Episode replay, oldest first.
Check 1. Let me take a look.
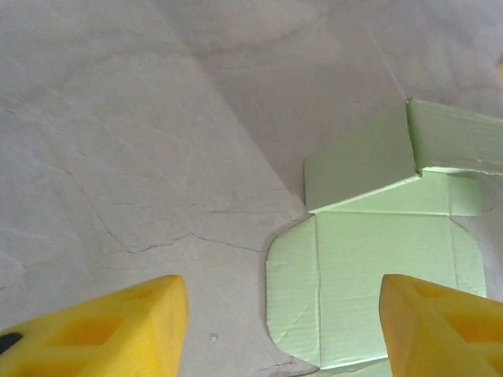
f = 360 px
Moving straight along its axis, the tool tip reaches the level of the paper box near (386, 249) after fifteen centimetres.
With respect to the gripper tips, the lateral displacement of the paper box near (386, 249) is eight centimetres right.
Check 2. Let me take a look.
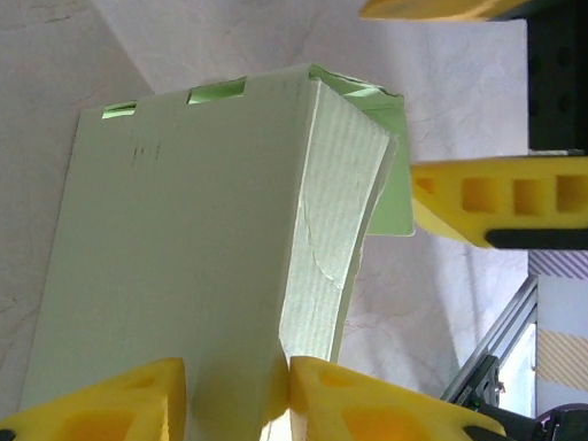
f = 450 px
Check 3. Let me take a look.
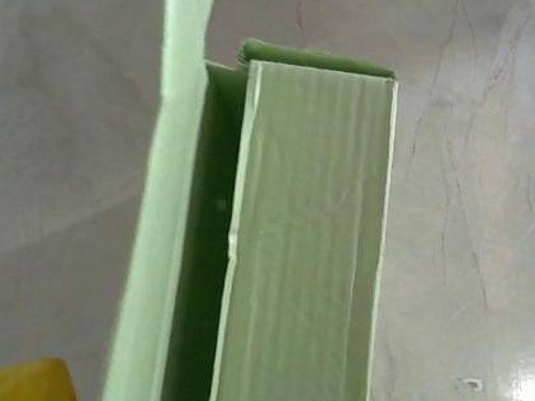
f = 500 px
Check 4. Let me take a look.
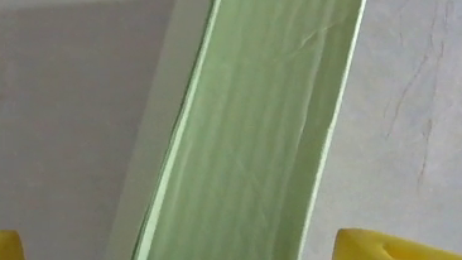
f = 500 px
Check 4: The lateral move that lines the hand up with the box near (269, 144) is two centimetres right.
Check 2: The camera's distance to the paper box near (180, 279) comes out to ten centimetres.
